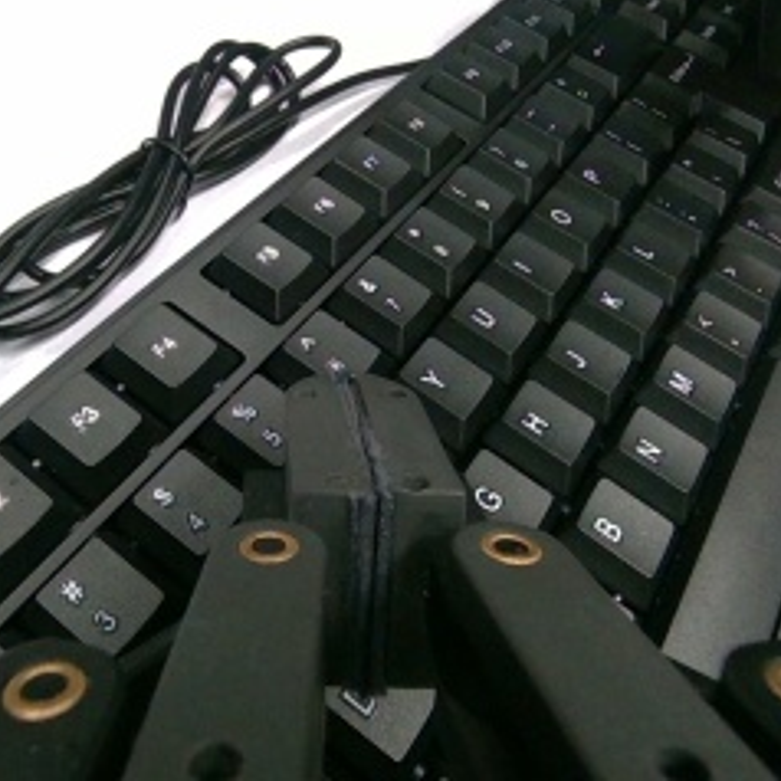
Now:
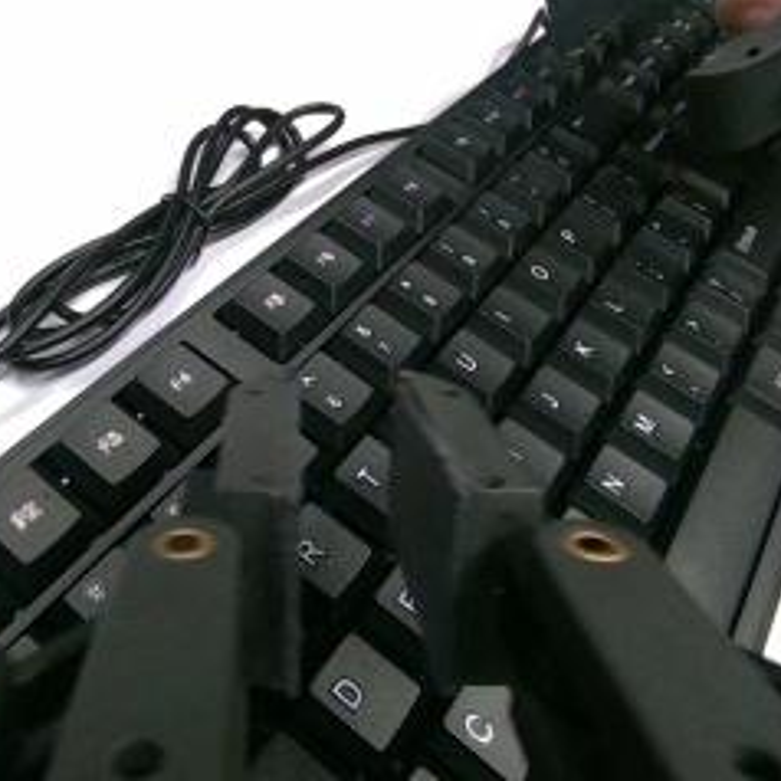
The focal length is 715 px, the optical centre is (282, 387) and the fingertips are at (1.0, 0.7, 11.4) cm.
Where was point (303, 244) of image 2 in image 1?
[299, 190]
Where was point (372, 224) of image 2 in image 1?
[375, 167]
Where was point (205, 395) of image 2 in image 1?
[191, 362]
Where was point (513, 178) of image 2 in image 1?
[529, 113]
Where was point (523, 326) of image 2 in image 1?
[544, 277]
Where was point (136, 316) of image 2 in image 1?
[115, 275]
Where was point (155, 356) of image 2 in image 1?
[136, 319]
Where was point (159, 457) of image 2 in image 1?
[141, 434]
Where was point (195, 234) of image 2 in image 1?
[179, 183]
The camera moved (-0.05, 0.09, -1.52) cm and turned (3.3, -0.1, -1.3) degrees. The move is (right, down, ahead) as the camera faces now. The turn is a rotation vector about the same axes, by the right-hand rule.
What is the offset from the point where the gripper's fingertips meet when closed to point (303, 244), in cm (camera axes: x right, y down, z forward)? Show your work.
Same point in image 1: (299, 190)
Lens distortion: small
Without the rotation = (299, 190) rotated by (-3.3, 0.1, 1.3) degrees = (304, 234)
Shift in y = 234 − 244 = -10 px
Pixels from centre = 234 − 387 = -153 px
Depth = (focal length × move down − pixels from centre × move ahead) ÷ shift = (715 × 0.09 − (-153) × (-1.52)) ÷ (-10) = (64.35 − 232.56) ÷ (-10) = -168.21 ÷ (-10) = 16.8 cm
Right of the camera = (x − centre x) × depth ÷ focal length = (303 − 282) × 16.8 ÷ 715 = 0.5 cm
Down from the camera = (y − centre y) × depth ÷ focal length = (244 − 387) × 16.8 ÷ 715 = -3.4 cm
Offset = (right, down, depth) − fingertips = (0.5, -3.4, 16.8) − (1.0, 0.7, 11.4) = (-0.5, -4.1, 5.4) cm
Between the fingers? no
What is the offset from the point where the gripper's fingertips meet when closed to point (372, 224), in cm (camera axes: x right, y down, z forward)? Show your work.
Same point in image 1: (375, 167)
Lens distortion: small
Without the rotation = (375, 167) rotated by (-3.3, 0.1, 1.3) degrees = (379, 213)
Shift in y = 213 − 224 = -11 px
Pixels from centre = 213 − 387 = -174 px
Depth = (focal length × move down − pixels from centre × move ahead) ÷ shift = (715 × 0.09 − (-174) × (-1.52)) ÷ (-11) = (64.35 − 264.48) ÷ (-11) = -200.13 ÷ (-11) = 18.2 cm
Right of the camera = (x − centre x) × depth ÷ focal length = (372 − 282) × 18.2 ÷ 715 = 2.3 cm
Down from the camera = (y − centre y) × depth ÷ focal length = (224 − 387) × 18.2 ÷ 715 = -4.1 cm
Offset = (right, down, depth) − fingertips = (2.3, -4.1, 18.2) − (1.0, 0.7, 11.4) = (1.3, -4.8, 6.8) cm
Between the fingers? no
